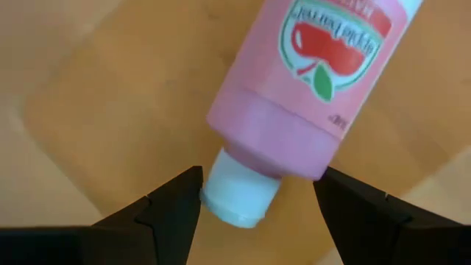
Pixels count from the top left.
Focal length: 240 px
> After rotating the image a quarter turn to the right, would the white cap near <239, 191> sit below or above the pink bottle near <319, 45>?
above
> For someone looking through this camera's viewfinder, is the pink bottle near <319, 45> on their left or right?
right
